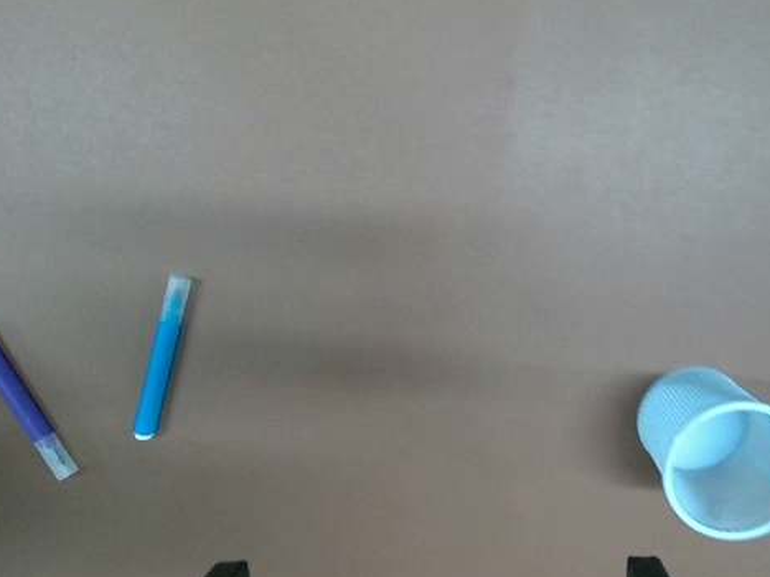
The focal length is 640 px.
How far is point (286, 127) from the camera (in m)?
0.44
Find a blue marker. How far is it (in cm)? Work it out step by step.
Position in the image: (169, 330)
Edge pixels: (143, 438), (181, 276)
Size in pixels = sqrt((181 - 143)^2 + (438 - 276)^2) = 166 px
True size: about 13.0 cm
Depth = focal length * true size / size in pixels = 640 * 13.0 / 166 = 50.1 cm
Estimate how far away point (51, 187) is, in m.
0.45
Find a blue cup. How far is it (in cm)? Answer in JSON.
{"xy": [732, 457], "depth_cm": 47.1}
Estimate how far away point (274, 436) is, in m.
0.49
